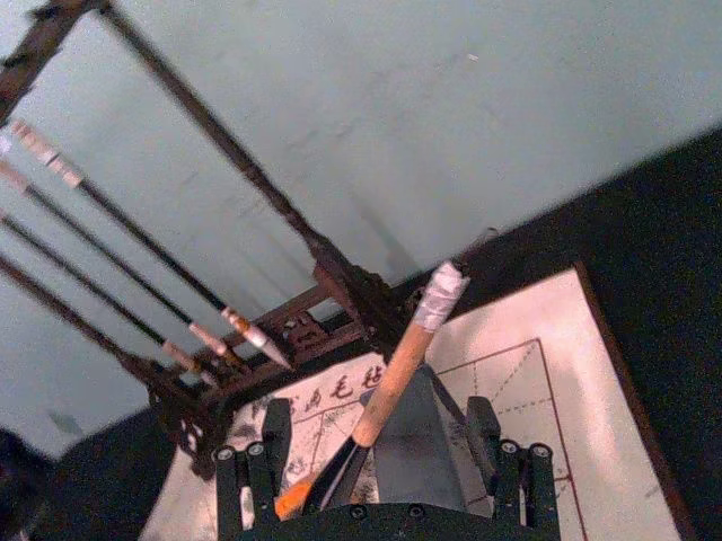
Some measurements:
**Tell me how far into the scene point (56, 35) sits, measured from the camera.
(1) 256 mm (2) 173 mm**
1

**Tell me how far into the scene point (207, 516) sits, measured from the camera.
(1) 111 mm (2) 416 mm (3) 215 mm**
2

**Tell me how far into the scene point (36, 285) sits, measured from the camera.
(1) 218 mm (2) 122 mm (3) 391 mm**
3

**Tell me how far into the scene point (204, 109) sits, measured from the camera.
(1) 75 mm (2) 177 mm (3) 115 mm (4) 272 mm**
4

